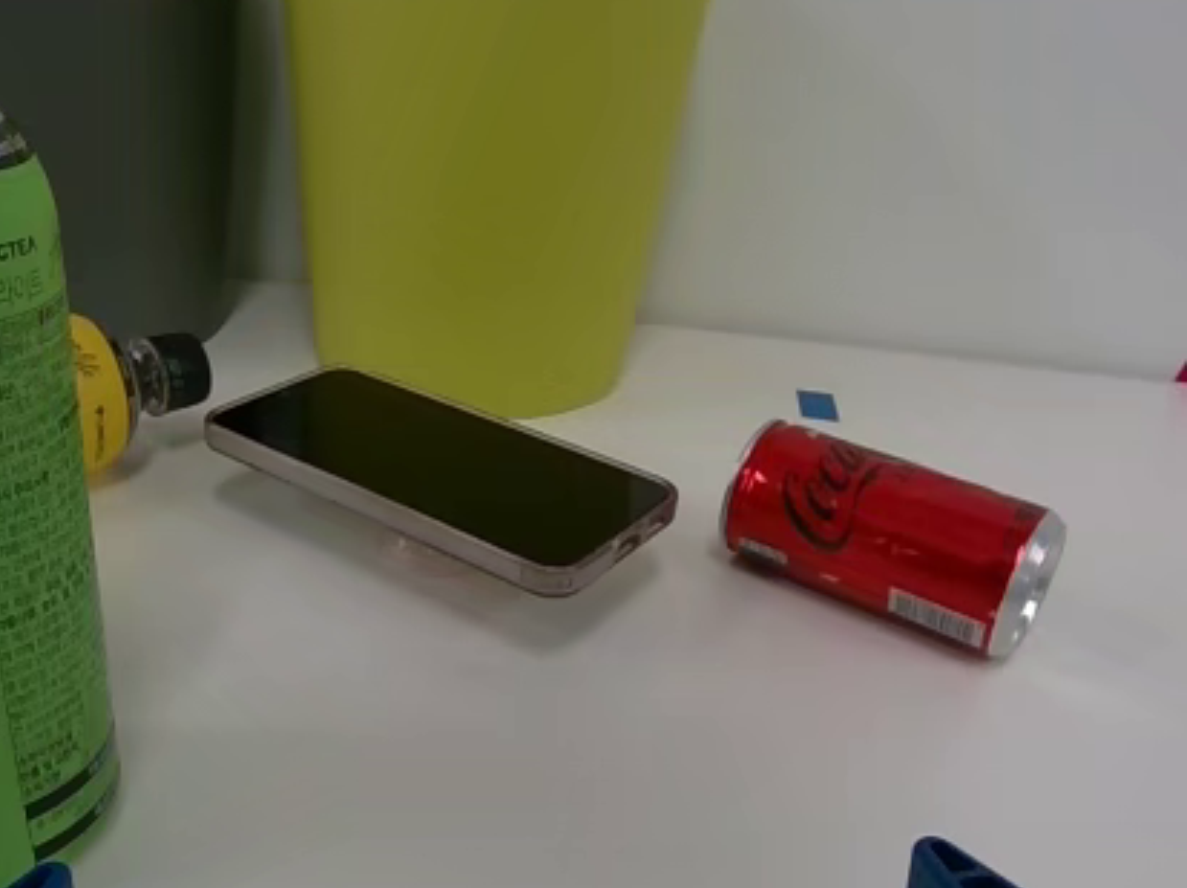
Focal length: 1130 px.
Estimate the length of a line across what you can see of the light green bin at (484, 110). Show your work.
Real size ~ 17.1 cm
Edge pixels: (294, 116), (675, 148)
Size in the image = sqrt((675 - 294)**2 + (148 - 116)**2) = 382 px
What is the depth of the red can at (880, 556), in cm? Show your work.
Real size ~ 5.3 cm
Edge pixels: (861, 610), (915, 464)
Size in the image = sqrt((915 - 861)**2 + (610 - 464)**2) = 156 px
Depth = focal length * real size / size in the image = 1130 * 5.3 / 156 = 38.4 cm
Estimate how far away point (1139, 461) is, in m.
0.547
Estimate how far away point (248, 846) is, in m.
0.281
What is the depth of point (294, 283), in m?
0.676
